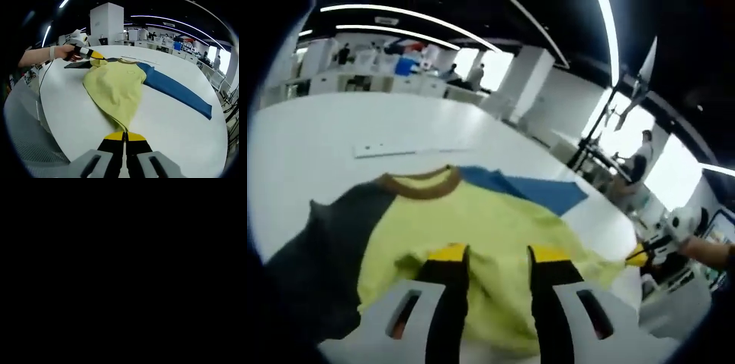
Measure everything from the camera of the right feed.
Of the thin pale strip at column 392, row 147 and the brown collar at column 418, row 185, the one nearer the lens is the brown collar.
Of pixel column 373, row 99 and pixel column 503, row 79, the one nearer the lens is pixel column 373, row 99.
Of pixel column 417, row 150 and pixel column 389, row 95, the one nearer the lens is pixel column 417, row 150.
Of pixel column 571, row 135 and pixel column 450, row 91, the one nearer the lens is pixel column 450, row 91.
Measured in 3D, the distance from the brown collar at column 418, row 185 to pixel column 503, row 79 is 458 cm.
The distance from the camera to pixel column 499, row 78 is 434 cm.
